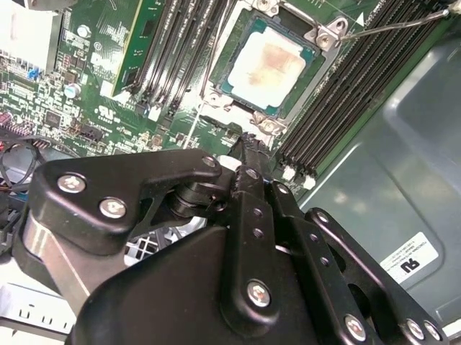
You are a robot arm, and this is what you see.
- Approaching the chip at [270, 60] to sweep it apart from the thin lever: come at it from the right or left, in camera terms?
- Right.
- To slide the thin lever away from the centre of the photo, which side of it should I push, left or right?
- Left.
